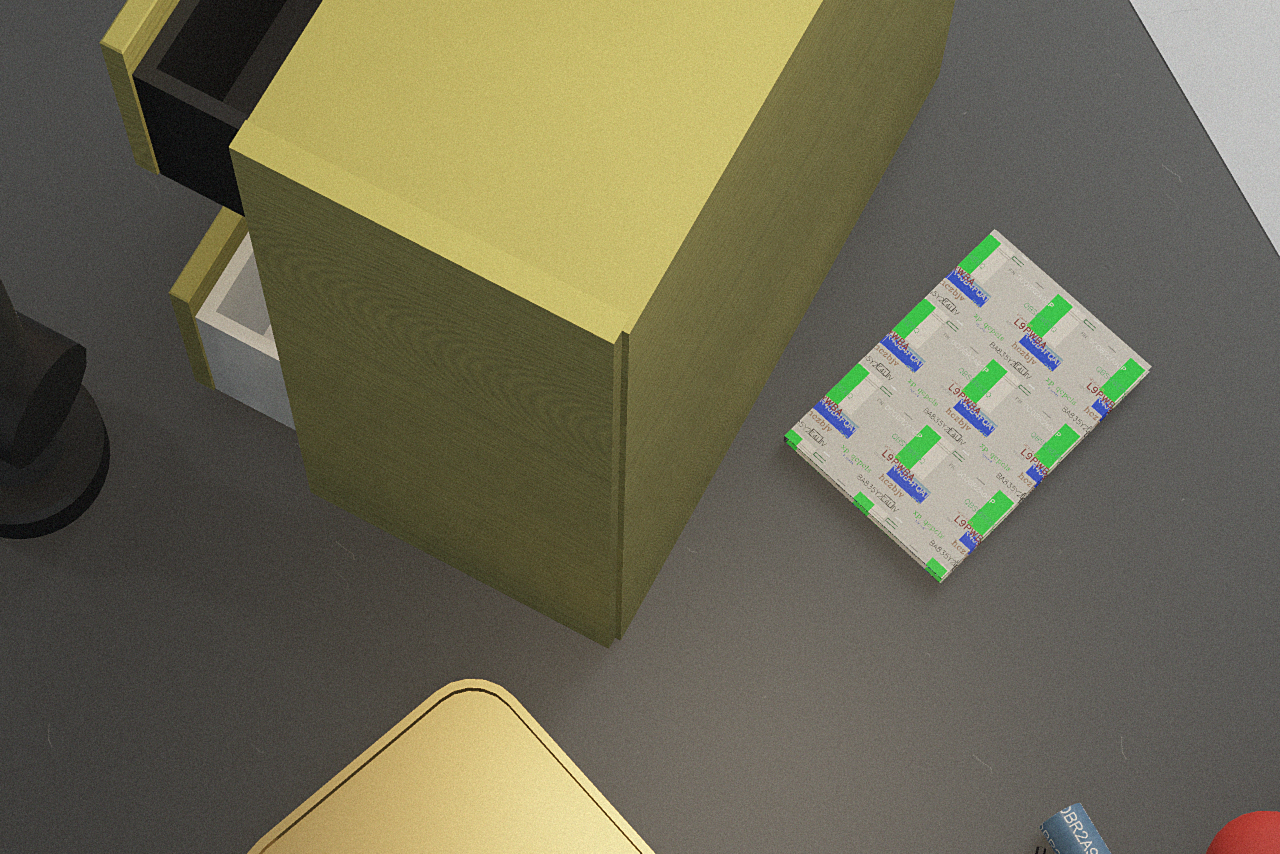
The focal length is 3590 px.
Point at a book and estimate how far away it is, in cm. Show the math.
Location: (967, 405)
Endpoints: (861, 511), (1072, 297)
Apparent size = √((1072 - 861)² + (511 - 297)²) = 301 px
Real size ≈ 17.8 cm
Depth = focal length × real size / apparent size = 3590 × 17.8 / 301 = 212.3 cm
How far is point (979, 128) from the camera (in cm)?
210.2
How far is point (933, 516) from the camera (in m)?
2.013
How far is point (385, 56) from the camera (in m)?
1.582
